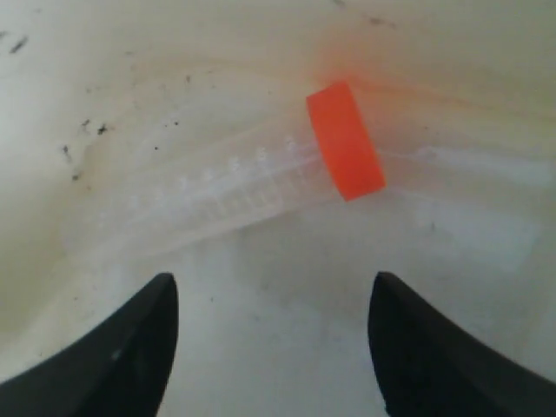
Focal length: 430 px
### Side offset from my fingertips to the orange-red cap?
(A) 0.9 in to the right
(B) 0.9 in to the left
A

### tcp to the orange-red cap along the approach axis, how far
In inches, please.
0.8 in.

